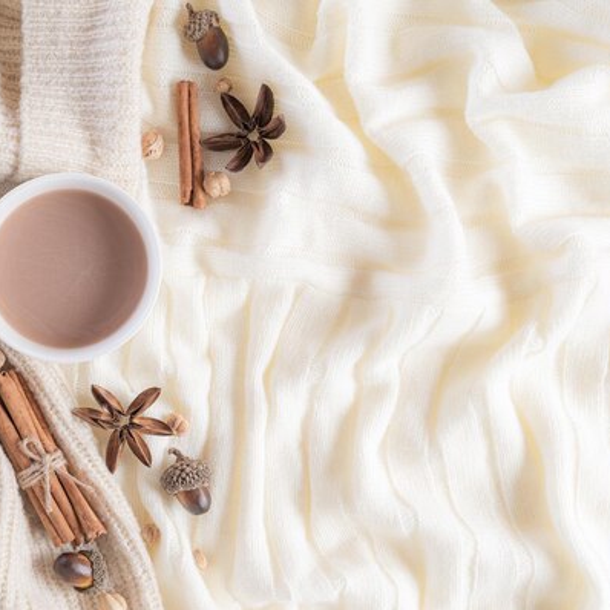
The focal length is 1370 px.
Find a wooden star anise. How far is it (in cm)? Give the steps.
Position in the image: (124, 423)
Edge pixels: (78, 408), (172, 434)
Span in the image = sqrt((172 - 78)**2 + (434 - 408)**2) = 98 px
Real span ~ 4.7 cm
Distance from the camera = focal length * real span / span in the image = 1370 * 4.7 / 98 = 65.7 cm
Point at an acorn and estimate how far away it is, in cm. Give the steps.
Position in the image: (189, 483)
Edge pixels: (170, 449), (204, 512)
Span in the image = sqrt((204 - 170)**2 + (512 - 449)**2) = 72 px
Real span ~ 3.5 cm
Distance from the camera = focal length * real span / span in the image = 1370 * 3.5 / 72 = 66.6 cm
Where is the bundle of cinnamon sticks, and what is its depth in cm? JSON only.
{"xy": [63, 483], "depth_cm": 66.4}
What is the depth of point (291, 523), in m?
0.673
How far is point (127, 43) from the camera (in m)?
0.651
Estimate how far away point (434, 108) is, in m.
0.679
